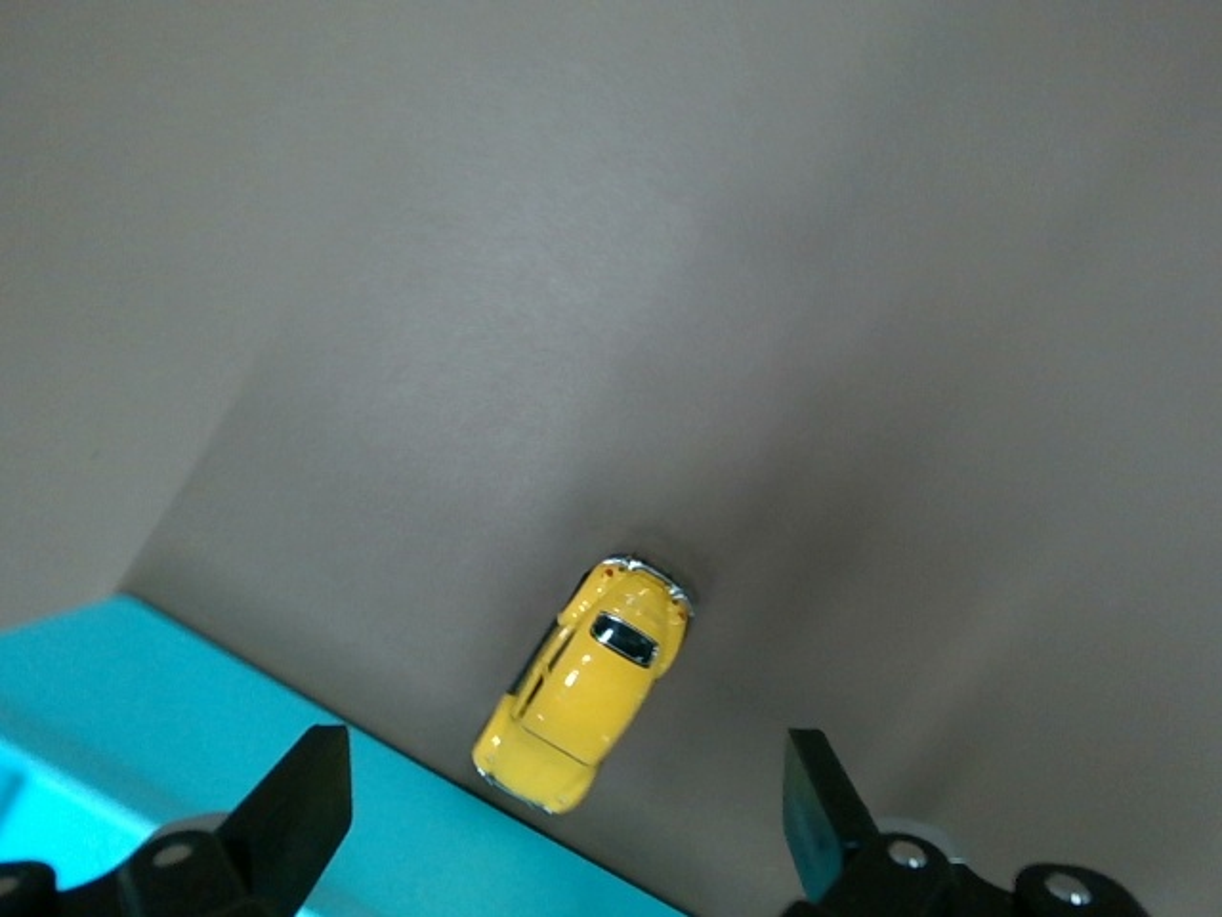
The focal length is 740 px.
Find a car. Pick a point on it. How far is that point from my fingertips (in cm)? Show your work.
Where the fingertips would meet: pixel (570, 746), depth ≈ 16.4 cm
Car: pixel (583, 682), depth ≈ 26.8 cm
Ahead = object depth − fingertip depth = 26.8 − 16.4 = 10.4 cm
Right of the fingertips ≈ -0.2 cm
Down from the fingertips ≈ 1.6 cm
Distance = √(ahead² + right² + down²) = √(10.4² + (-0.2)² + 1.6²) = 10.5 cm
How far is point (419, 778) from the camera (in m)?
0.300
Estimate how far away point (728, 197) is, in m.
0.273
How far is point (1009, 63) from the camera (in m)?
0.265
